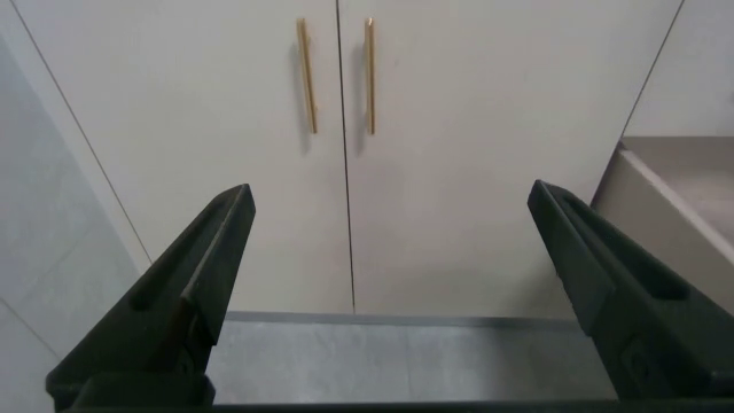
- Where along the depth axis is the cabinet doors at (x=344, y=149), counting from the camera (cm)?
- It's about 56.6 centimetres away.
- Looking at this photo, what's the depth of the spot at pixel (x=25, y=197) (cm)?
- The depth is 52.4 centimetres.
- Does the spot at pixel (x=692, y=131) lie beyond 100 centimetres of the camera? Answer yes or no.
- no
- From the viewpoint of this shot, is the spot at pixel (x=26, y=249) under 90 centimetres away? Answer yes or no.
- yes
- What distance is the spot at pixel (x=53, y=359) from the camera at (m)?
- Estimated at 0.574 metres.
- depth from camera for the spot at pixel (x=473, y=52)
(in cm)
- I'd say 46.8 centimetres.
